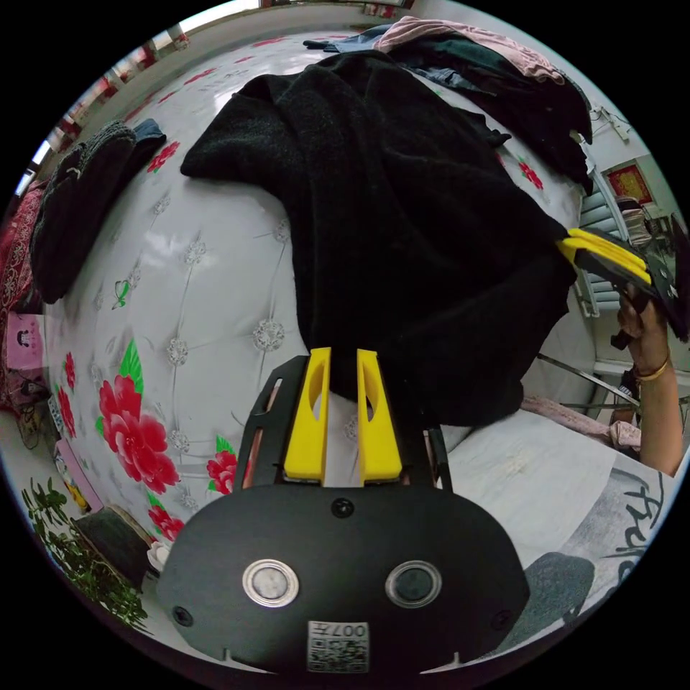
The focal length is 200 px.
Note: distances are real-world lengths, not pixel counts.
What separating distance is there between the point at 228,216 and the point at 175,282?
0.112 m

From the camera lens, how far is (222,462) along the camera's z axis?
0.706ft

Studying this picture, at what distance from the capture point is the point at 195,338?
0.206 meters

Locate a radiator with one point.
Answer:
(600,216)

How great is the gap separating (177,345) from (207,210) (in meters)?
0.187

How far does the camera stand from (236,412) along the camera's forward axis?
21.5 cm

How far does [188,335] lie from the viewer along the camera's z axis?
0.204 m

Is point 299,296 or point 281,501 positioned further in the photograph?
point 299,296

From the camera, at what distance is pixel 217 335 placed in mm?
209

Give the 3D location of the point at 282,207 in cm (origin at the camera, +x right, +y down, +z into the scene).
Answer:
(-8.1, -18.0, 20.8)

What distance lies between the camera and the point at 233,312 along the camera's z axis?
20.9 cm

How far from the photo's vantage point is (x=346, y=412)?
0.219m

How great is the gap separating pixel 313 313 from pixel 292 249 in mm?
86

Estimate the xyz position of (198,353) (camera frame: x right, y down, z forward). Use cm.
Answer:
(-18.1, 0.3, 20.7)

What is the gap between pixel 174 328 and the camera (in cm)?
20.1

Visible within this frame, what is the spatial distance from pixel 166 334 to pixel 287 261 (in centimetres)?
18.7
